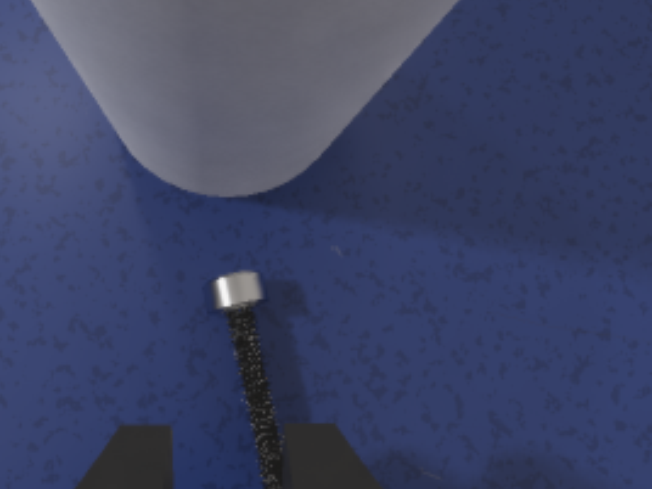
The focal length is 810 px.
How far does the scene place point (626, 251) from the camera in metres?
0.167

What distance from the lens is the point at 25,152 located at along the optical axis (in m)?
0.152

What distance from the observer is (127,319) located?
149 millimetres

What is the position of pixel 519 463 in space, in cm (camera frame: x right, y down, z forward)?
(3.4, 3.9, 15.5)

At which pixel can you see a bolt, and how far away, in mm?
[239,310], 145 mm

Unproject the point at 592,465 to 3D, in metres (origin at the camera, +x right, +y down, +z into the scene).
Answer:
(0.047, 0.039, 0.157)

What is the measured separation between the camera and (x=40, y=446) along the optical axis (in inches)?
5.61

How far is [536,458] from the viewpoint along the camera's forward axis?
0.156 m

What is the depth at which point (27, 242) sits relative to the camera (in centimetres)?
14.9

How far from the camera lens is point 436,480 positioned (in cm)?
15.2

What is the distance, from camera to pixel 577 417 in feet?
0.520
